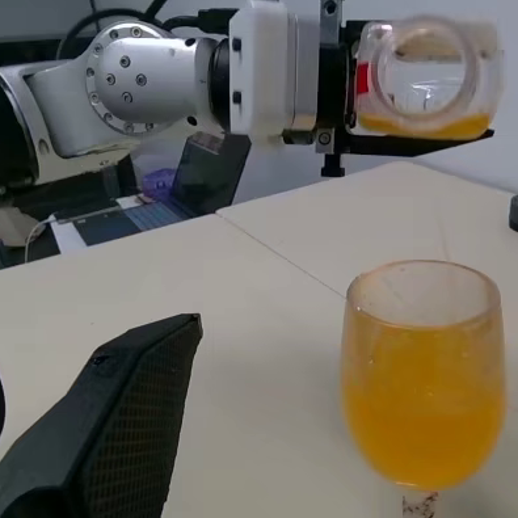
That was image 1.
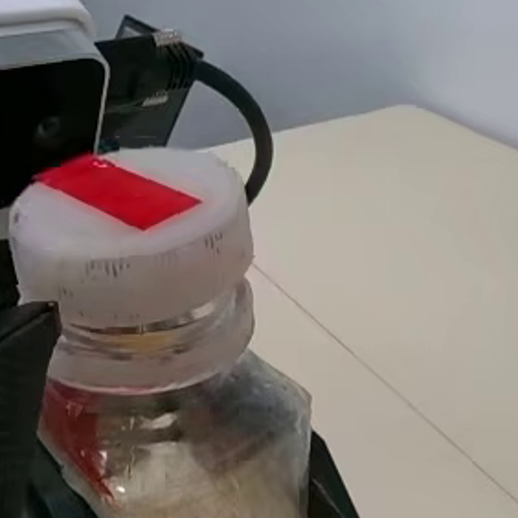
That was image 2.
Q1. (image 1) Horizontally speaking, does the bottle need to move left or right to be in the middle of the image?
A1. left

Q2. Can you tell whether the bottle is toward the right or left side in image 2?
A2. left

